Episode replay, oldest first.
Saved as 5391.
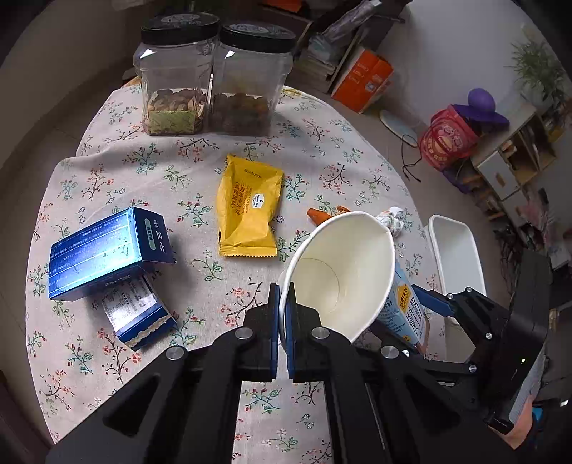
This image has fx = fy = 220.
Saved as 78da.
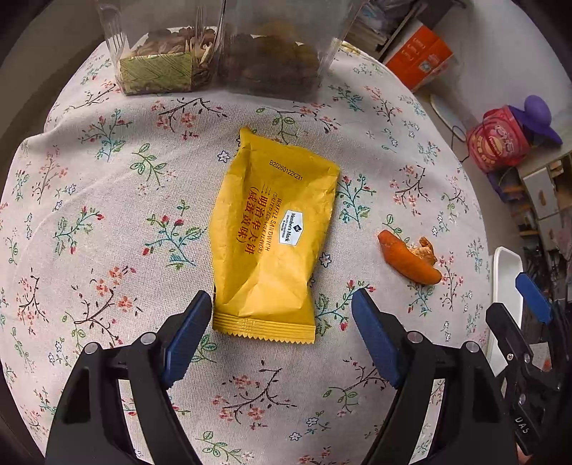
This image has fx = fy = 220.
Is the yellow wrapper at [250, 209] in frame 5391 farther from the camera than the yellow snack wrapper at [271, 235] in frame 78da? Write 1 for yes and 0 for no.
1

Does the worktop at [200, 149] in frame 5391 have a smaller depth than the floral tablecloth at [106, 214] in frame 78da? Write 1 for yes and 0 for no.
0

